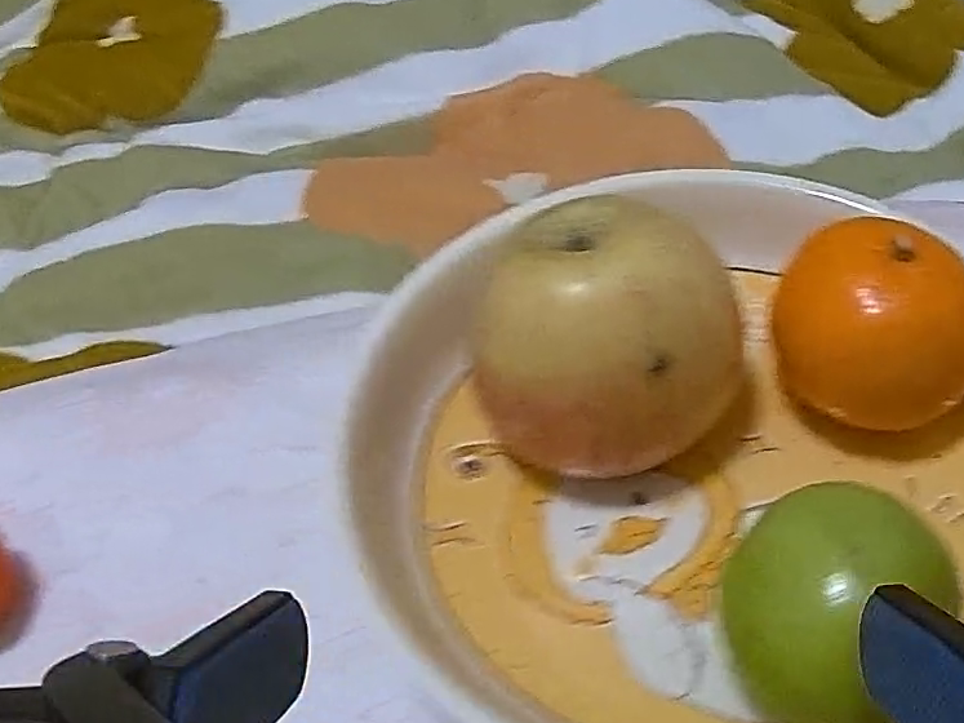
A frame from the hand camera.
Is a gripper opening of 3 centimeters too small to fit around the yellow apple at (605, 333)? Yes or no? yes
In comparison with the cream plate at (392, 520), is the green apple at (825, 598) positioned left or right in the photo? right
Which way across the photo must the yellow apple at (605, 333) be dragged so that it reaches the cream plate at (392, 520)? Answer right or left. left
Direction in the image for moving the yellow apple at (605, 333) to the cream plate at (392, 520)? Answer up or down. down
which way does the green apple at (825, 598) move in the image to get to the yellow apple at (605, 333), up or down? up
